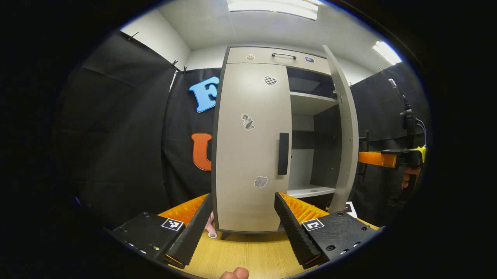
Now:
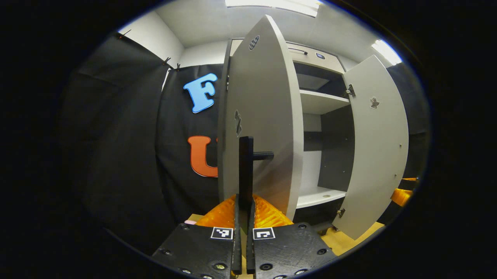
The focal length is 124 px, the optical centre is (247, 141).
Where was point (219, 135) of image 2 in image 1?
[214, 133]
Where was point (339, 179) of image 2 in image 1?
[327, 176]
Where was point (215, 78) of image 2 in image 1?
[217, 81]
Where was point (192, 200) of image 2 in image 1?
[191, 193]
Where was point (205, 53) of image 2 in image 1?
[210, 57]
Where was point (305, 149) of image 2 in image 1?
[294, 147]
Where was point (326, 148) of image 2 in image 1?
[317, 147]
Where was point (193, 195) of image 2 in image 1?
[193, 187]
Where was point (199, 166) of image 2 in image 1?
[200, 161]
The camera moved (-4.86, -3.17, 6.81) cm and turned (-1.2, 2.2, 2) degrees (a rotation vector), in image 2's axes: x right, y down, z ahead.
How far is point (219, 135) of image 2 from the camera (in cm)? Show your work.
Match in image 1: (214, 133)
Lens distortion: small
With the camera's turn undone = (214, 133) rotated by (1.2, -2.2, -2) degrees = (208, 132)
Disparity in x = 208 - 219 = -11 px
Pixels from centre = 208 - 247 = -39 px
Depth = (focal length × move right - pixels from centre × move ahead) / disparity = (124 × (-4.86) - (-39) × 6.81) / (-11) = (-602.64 - (-265.59)) / (-11) = -337.05 / (-11) = 30.6 cm
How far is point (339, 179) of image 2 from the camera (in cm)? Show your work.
Match in image 1: (327, 176)
Lens distortion: too large to triangulate
Estimated depth ≈ 42.6 cm
